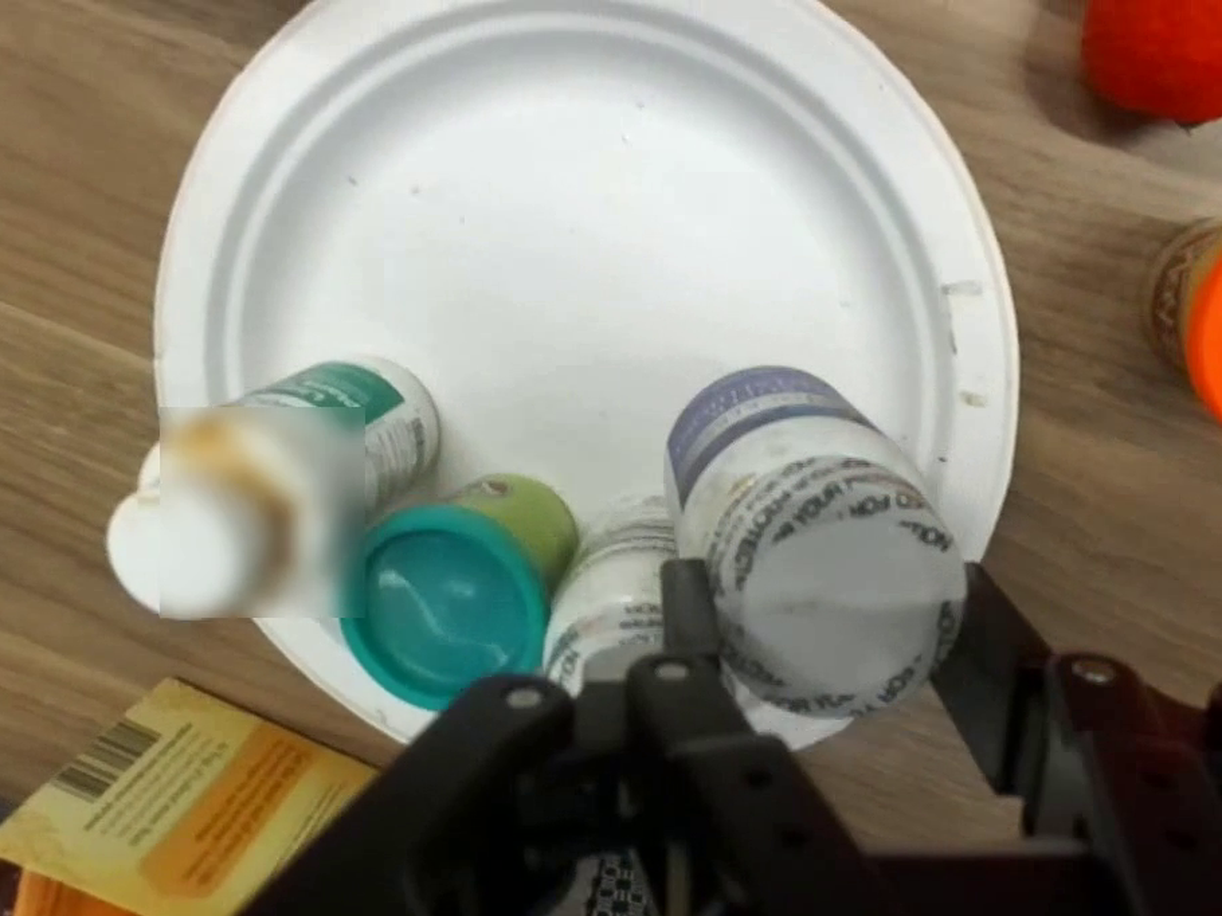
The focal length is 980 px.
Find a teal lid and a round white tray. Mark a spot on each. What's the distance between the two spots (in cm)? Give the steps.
Teal lid: at (442, 592), depth: about 23.5 cm
Round white tray: at (584, 203), depth: about 25.0 cm
Gap across the image: about 10.3 cm
Depth gap = 25.0 - 23.5 = 1.5 cm
Total distance = sqrt(gap across the image^2 + depth gap^2) = sqrt(10.3^2 + 1.5^2) = 10.4 cm
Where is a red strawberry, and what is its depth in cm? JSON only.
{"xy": [1187, 58], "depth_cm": 19.1}
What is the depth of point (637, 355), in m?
0.261
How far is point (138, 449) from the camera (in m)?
0.288
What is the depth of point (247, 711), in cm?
31.3
